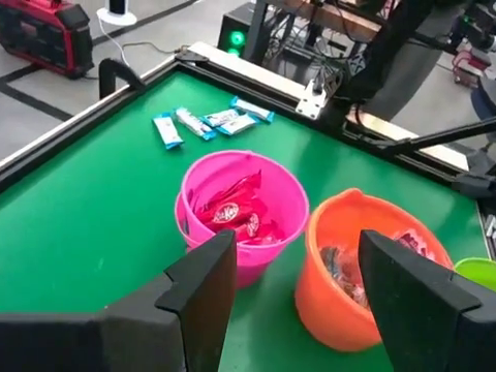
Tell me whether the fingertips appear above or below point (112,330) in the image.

Above.

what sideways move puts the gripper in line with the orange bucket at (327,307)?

Right by 4.2cm.

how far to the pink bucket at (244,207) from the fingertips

30.6cm.

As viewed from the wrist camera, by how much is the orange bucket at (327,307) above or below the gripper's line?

Down by 16.0cm.

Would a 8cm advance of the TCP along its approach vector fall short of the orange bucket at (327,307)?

Yes.

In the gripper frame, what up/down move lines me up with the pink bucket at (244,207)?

Down by 10.6cm.

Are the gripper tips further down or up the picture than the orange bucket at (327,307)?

Up.

